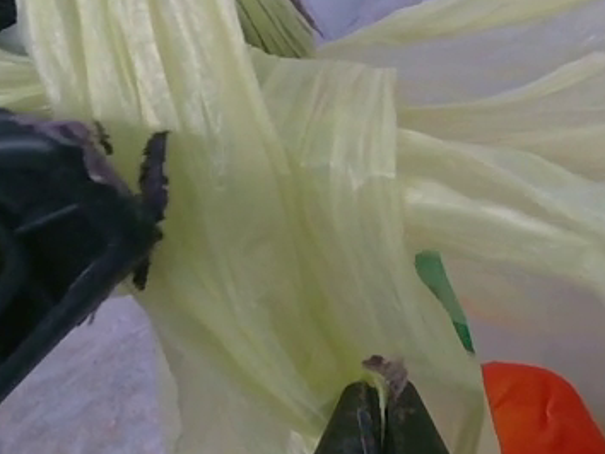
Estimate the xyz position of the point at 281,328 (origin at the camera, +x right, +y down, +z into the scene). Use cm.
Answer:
(-0.3, 1.6, 10.6)

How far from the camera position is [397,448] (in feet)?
0.24

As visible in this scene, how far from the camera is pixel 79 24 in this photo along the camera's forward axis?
0.10m

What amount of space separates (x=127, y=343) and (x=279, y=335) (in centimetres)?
44.0

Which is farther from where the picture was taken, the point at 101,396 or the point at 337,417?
the point at 101,396

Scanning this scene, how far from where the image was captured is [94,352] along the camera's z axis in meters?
0.54

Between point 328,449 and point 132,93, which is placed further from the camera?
point 132,93

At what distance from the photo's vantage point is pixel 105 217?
0.227ft

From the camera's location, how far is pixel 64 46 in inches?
3.83

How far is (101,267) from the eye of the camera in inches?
2.86

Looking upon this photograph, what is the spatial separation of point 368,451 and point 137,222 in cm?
3.5

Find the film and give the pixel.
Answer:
(294, 159)

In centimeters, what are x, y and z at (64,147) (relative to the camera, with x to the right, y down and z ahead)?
(-2.3, -0.8, 6.6)

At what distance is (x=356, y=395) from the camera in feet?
0.29

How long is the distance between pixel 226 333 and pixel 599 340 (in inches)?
9.82

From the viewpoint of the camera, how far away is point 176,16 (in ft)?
0.32

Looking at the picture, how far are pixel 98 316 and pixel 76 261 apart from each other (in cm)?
52.0
